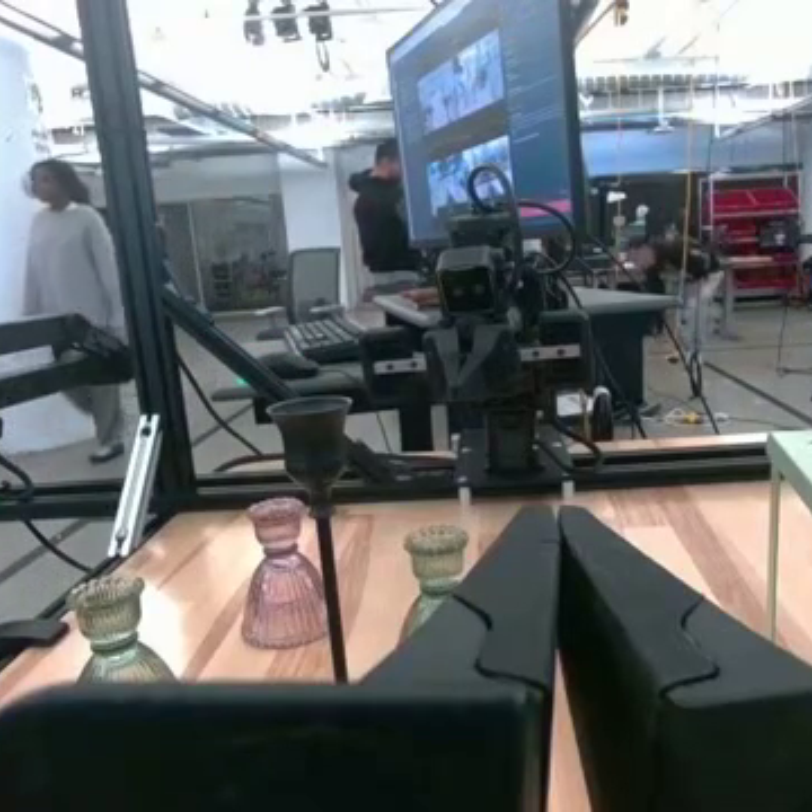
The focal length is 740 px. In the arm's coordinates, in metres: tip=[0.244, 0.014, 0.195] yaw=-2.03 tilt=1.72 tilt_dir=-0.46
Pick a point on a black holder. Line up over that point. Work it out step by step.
Black holder: at (307, 418)
Where the gripper would land: below the picture
Gap right in the picture ≈ -0.078 m
Gap up in the picture ≈ 0.157 m
Picture right, in the arm's axes = (cos(yaw), sin(yaw)) = (cos(-2.03), sin(-2.03)) = (-0.443, -0.896)
Picture up, in the arm's axes = (-sin(yaw), cos(yaw)) = (0.896, -0.443)
Move = gap right × picture right + gap up × picture up = -0.078 × (-0.443, -0.896) + 0.157 × (0.896, -0.443) = (0.175, 0.000) m
New position = tip + move = (0.244, 0.014) + (0.175, 0.000) = (0.419, 0.014) m
Length of the move = √(0.175² + 0.000²) = 0.175 m
Lined up before the move (within 0.02 m)? 0.175 ≥ 0.02, so no
